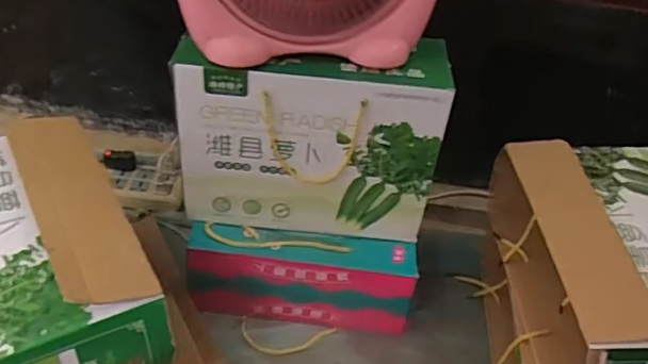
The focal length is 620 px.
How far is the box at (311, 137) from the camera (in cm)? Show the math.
Opposite edges: (176, 119), (448, 119)
Actual size ≈ 38.8 cm
Size in pixels = 448 − 176 = 272 px
Distance from the camera = focal length × actual size / size in pixels = 620 × 38.8 / 272 = 88.4 cm
